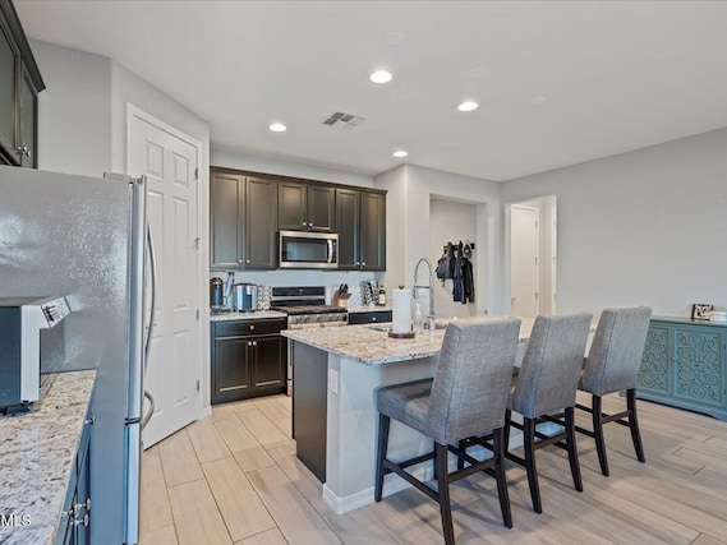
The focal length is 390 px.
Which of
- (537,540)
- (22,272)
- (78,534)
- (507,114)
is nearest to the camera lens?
(78,534)

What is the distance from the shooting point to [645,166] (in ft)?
14.3

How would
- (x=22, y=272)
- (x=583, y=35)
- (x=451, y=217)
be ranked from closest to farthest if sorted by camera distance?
(x=22, y=272)
(x=583, y=35)
(x=451, y=217)

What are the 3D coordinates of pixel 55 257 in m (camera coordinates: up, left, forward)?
(0.06, 1.18, 1.45)

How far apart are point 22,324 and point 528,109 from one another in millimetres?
3584

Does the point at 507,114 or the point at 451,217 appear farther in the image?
the point at 451,217

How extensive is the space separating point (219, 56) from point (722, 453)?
447 cm

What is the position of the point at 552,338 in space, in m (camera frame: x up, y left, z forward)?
(-0.36, -1.03, 2.17)

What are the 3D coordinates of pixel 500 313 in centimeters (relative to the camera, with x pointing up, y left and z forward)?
(-61, -203, 592)

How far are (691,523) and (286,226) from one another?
3979 mm

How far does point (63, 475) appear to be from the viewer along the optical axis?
761 mm

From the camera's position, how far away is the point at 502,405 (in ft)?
6.58

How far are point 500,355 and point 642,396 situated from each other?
3209 mm

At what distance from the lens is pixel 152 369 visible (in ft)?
9.36

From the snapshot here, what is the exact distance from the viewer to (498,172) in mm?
5411

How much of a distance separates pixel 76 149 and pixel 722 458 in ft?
15.8

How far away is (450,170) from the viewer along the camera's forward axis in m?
5.26

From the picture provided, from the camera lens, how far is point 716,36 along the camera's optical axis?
7.74 feet

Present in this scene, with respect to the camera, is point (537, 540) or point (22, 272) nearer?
point (22, 272)

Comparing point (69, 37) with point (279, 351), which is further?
point (279, 351)

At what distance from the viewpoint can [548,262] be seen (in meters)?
6.82

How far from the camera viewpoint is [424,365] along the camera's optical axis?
2517 mm

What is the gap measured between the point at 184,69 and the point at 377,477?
9.48 feet
